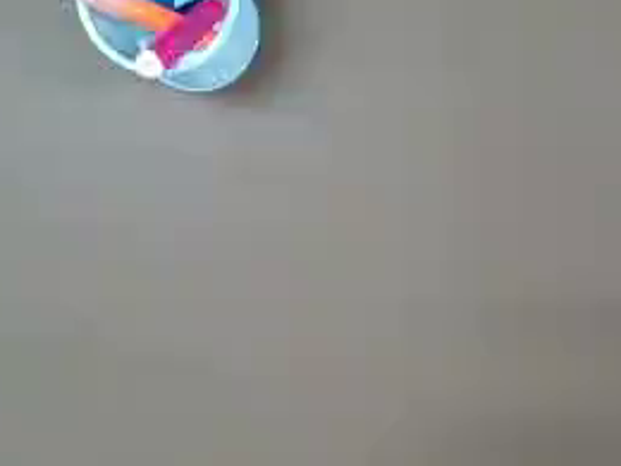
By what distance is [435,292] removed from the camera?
627mm

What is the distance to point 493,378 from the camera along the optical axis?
623 millimetres

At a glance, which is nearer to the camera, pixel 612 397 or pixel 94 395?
pixel 612 397

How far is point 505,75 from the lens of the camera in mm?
618

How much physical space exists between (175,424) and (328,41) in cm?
28.0

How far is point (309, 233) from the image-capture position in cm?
63.6

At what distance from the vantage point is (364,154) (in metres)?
0.630

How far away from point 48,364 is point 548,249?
1.148 ft

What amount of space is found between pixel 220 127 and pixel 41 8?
0.458ft

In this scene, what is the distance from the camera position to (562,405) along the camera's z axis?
618mm

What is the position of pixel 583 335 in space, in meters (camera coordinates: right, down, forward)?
(0.187, 0.070, 0.615)

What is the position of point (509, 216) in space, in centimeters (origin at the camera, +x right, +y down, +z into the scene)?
(13.5, -1.1, 61.9)

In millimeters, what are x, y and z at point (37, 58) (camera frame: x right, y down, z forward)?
(-177, -113, 654)

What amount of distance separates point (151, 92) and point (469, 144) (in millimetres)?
214

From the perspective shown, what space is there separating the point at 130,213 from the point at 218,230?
60 mm

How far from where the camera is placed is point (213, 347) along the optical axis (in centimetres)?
64.6

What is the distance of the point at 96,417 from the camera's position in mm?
657

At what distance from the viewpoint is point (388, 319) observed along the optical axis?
631 millimetres

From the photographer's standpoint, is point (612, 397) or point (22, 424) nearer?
point (612, 397)

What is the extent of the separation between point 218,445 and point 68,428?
0.104 metres
